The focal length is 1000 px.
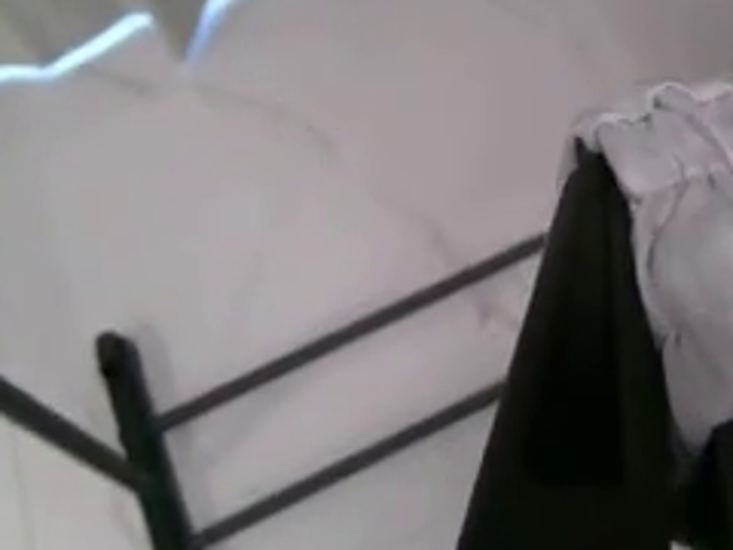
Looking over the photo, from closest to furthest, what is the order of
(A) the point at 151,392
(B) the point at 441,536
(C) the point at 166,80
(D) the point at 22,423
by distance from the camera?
(D) the point at 22,423 → (B) the point at 441,536 → (A) the point at 151,392 → (C) the point at 166,80

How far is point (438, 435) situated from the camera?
1081 millimetres

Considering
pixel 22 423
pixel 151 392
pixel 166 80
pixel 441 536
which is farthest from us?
pixel 166 80

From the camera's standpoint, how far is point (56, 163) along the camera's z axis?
137.6 cm

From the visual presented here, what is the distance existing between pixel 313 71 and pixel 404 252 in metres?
0.320

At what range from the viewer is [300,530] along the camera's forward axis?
3.509 feet

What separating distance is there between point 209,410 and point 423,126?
17.11 inches

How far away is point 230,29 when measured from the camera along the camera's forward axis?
143.4cm

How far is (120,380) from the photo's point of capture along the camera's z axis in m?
1.163

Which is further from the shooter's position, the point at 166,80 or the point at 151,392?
the point at 166,80

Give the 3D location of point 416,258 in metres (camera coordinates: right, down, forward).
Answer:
(0.064, -0.020, 1.188)

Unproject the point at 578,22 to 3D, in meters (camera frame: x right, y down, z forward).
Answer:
(0.290, -0.344, 1.309)

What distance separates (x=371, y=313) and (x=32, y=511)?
1.339 feet

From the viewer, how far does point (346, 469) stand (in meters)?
1.082

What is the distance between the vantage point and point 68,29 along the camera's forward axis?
56.23 inches

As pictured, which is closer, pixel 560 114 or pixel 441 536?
pixel 441 536

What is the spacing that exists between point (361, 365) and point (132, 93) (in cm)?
53.7

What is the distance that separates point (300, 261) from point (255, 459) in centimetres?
24.2

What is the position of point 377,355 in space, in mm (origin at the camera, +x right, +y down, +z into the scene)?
(18, 91, 1142)

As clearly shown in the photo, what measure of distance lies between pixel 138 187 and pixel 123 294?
0.152 m

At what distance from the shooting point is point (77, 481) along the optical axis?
1.156 m

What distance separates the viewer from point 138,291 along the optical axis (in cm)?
125.5
